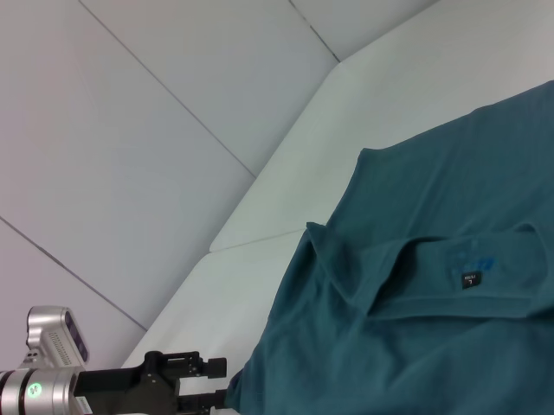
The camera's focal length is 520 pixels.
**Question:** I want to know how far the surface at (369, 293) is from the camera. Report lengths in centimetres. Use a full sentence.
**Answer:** The camera sees the surface at (369, 293) at a depth of 46.7 centimetres.

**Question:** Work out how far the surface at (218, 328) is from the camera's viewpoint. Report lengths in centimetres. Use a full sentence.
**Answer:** In this image, the depth of the surface at (218, 328) is roughly 71.0 centimetres.

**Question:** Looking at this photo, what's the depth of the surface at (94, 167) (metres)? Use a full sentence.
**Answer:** The estimated depth of the surface at (94, 167) from the camera is 0.930 metres.

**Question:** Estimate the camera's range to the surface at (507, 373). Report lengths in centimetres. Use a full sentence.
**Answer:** Along the camera's viewing axis, the surface at (507, 373) is 33.6 centimetres out.

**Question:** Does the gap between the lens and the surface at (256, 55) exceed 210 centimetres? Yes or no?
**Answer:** No.

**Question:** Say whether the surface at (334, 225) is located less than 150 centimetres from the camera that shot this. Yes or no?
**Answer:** Yes.

